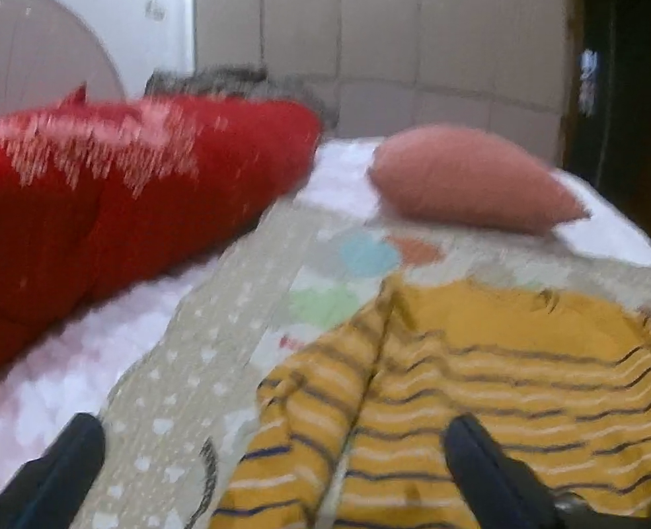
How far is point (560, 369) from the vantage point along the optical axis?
1.168 feet

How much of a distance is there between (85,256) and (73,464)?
14.65 inches

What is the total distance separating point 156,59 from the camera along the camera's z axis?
1786 mm

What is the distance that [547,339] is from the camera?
39.8 cm

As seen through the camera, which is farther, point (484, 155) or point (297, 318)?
point (484, 155)

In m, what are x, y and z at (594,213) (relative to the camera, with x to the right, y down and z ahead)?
(0.743, -0.152, 0.934)

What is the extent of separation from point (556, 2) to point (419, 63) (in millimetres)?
949

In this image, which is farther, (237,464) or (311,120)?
(311,120)

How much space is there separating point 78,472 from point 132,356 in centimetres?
30.7

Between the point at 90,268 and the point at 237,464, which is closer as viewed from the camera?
the point at 237,464

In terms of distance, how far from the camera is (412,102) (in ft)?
6.837

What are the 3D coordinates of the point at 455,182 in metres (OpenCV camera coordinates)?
(0.225, -0.142, 0.665)

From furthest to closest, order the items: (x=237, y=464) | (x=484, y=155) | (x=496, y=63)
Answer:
(x=496, y=63), (x=484, y=155), (x=237, y=464)

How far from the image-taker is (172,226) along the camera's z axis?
467mm

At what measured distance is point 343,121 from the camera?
2.204 metres

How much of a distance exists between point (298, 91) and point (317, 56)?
964 mm

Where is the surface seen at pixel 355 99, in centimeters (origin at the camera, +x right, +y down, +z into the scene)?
(18.6, -91.7, 213.4)

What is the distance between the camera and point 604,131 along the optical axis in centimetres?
262.7

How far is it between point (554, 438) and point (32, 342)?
527 mm

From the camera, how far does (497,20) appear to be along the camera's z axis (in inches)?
69.96

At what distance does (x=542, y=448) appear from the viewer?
0.268 meters

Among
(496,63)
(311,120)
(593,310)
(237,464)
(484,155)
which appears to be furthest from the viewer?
(496,63)

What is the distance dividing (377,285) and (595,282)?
14.67 inches
